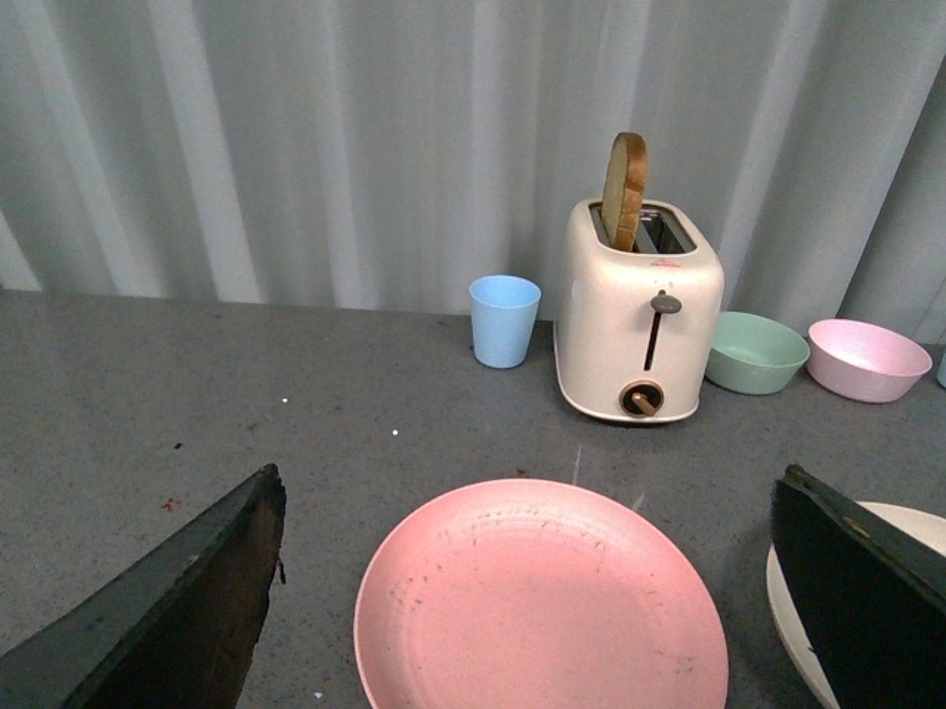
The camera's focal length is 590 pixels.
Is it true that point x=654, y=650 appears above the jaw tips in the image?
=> No.
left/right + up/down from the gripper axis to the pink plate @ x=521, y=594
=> Shift 2.5 centimetres right and 27.1 centimetres down.
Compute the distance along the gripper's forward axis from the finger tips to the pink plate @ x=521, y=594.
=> It's 19.4 centimetres.
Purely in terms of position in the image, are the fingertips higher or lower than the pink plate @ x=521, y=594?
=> The fingertips are higher in the image.
